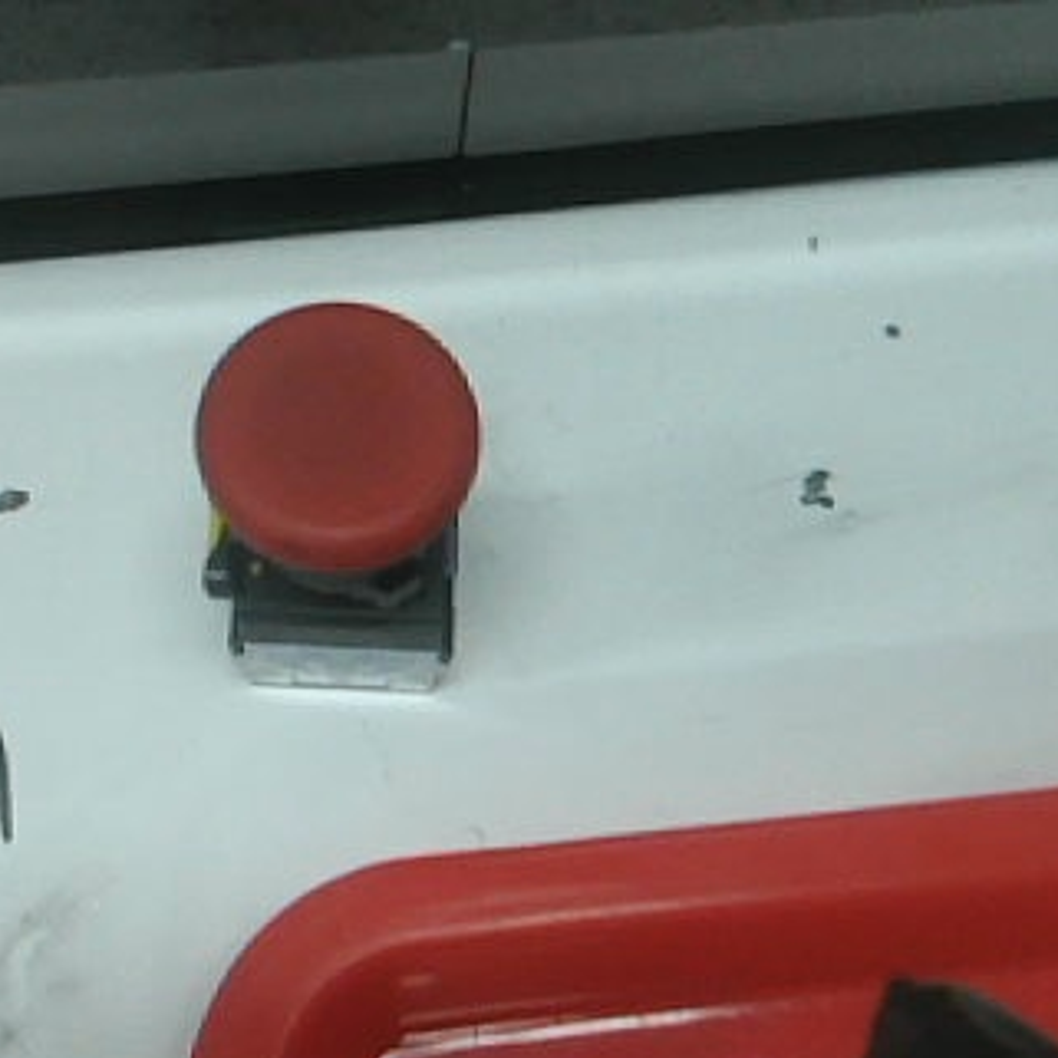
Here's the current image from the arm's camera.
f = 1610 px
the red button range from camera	8.5 inches
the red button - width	1.5 inches
